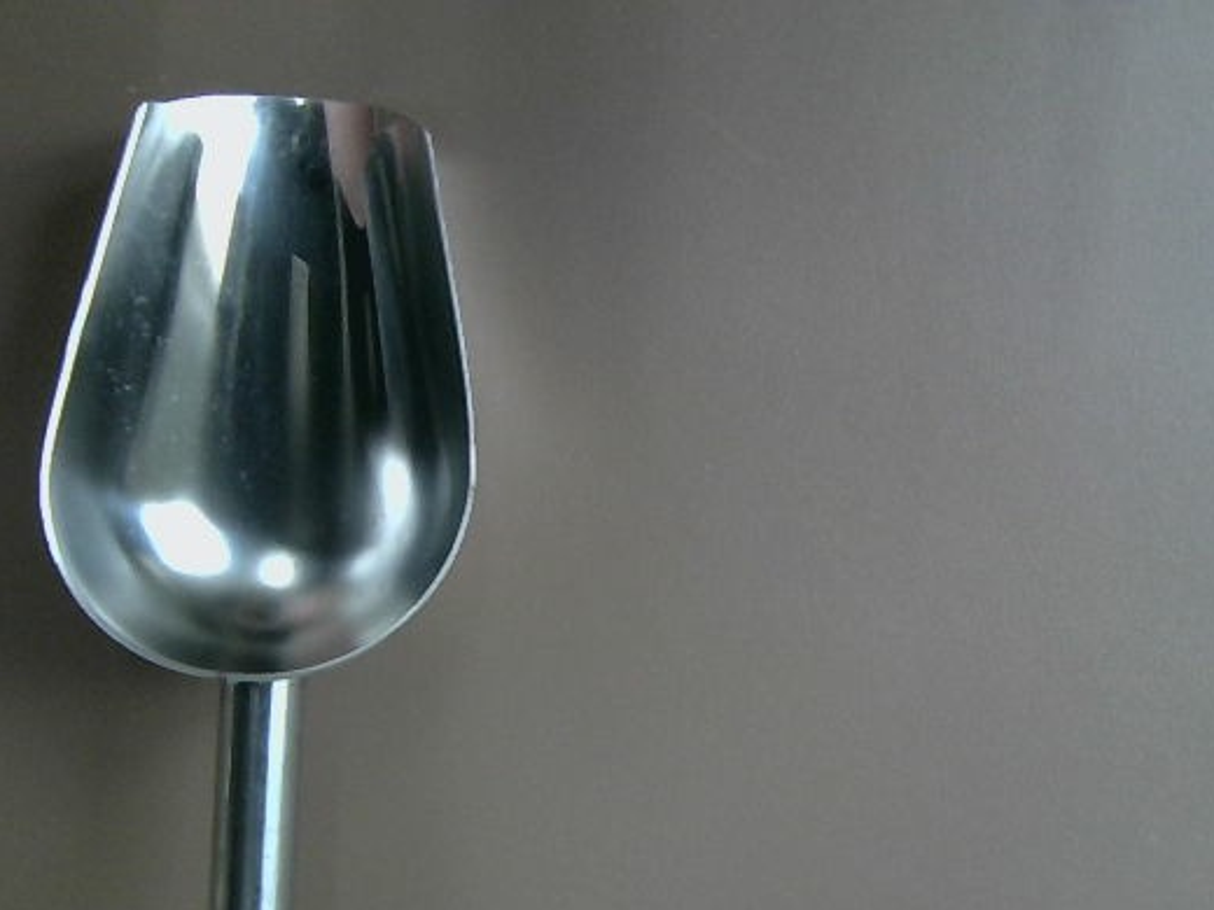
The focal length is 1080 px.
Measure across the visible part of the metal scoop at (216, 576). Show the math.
True span ~ 8.1 cm
Edges: (48, 538), (403, 620)
Span in the image = sqrt((403 - 48)**2 + (620 - 538)**2) = 364 px
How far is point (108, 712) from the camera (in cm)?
29.3
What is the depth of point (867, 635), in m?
0.308
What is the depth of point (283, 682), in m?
0.251
